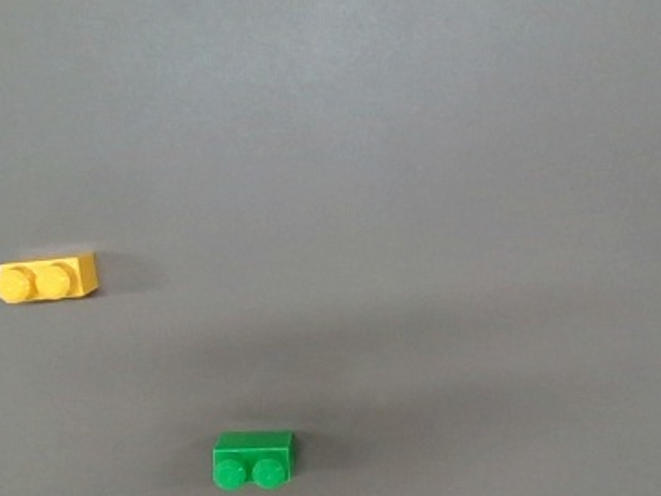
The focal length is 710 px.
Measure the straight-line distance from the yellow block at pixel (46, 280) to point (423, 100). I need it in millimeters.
323 mm

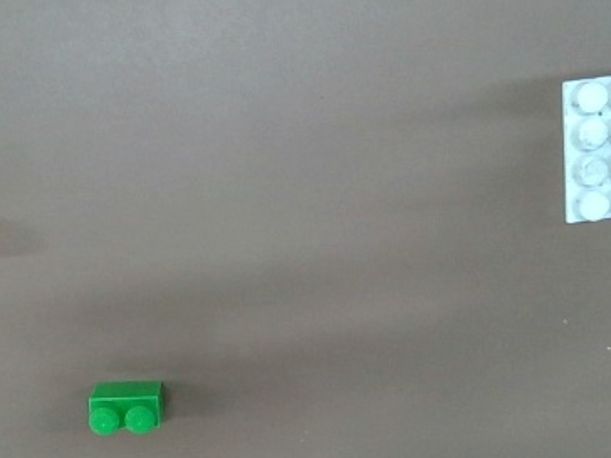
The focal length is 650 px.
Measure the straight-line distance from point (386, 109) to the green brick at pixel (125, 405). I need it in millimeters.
349 mm

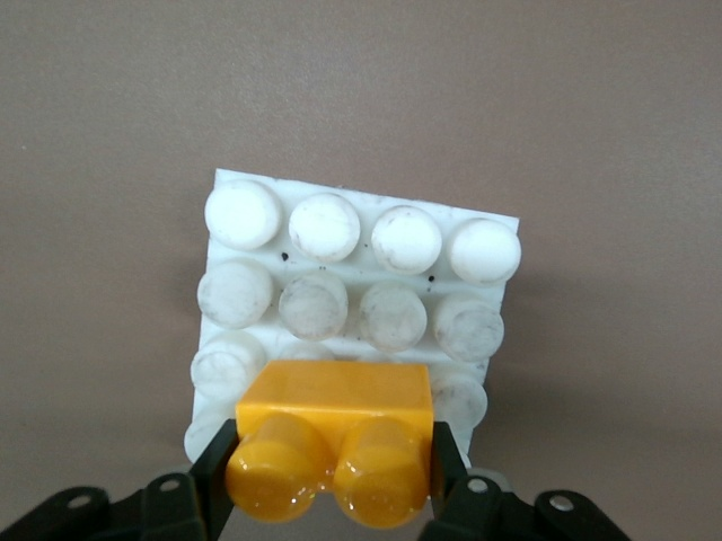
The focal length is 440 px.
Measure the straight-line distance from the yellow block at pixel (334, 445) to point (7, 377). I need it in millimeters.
162 mm

